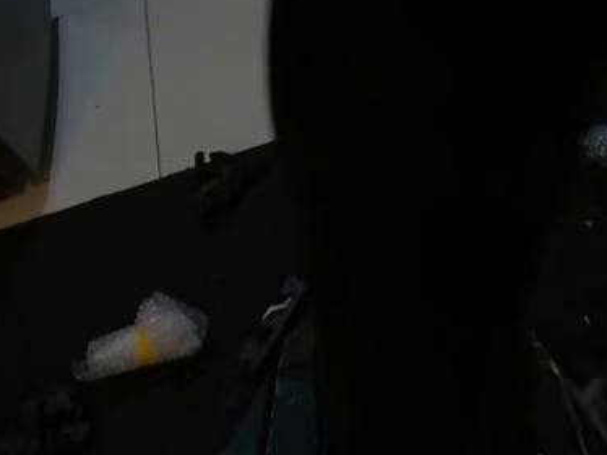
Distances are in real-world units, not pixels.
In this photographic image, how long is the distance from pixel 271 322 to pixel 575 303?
35.3cm

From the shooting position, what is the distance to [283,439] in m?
0.08

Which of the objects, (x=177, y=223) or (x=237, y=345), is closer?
(x=237, y=345)

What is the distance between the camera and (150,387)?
796mm

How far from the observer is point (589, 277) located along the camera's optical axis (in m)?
0.72

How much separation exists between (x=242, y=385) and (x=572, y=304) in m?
0.39

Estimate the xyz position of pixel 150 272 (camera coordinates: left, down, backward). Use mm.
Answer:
(206, 62, -900)

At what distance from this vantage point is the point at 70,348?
865 mm

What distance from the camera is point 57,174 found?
107.3cm

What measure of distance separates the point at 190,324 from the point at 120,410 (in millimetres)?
136

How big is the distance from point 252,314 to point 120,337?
15.8 cm

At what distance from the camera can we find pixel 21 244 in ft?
3.28

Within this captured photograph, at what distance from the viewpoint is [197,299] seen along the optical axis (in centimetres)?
85.1

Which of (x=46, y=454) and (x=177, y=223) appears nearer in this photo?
(x=46, y=454)

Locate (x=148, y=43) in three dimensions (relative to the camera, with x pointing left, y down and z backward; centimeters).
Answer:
(27.6, -33.0, -120.5)

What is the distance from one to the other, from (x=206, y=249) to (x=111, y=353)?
0.19 m

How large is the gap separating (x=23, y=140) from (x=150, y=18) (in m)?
0.37

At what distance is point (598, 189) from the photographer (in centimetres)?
77.8

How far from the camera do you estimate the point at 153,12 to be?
125.6cm

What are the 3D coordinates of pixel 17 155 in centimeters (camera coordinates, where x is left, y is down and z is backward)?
(41.8, -10.5, -99.1)
